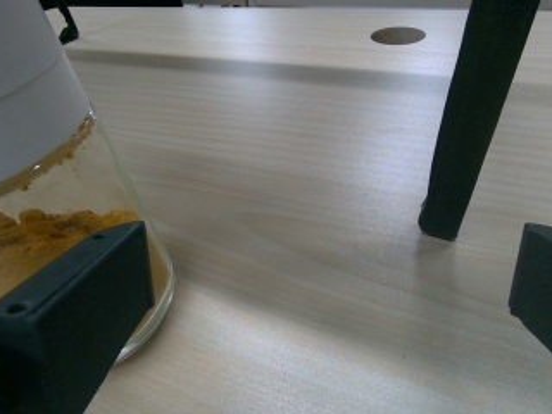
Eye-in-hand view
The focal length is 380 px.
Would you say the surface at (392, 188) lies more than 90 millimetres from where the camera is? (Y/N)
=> Y
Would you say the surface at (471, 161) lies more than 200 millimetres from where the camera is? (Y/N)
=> N
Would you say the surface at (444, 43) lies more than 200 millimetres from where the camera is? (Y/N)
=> Y
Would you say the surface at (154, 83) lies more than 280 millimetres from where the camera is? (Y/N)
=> Y
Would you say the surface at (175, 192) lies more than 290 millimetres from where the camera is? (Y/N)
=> N
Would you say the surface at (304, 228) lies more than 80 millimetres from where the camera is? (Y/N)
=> Y
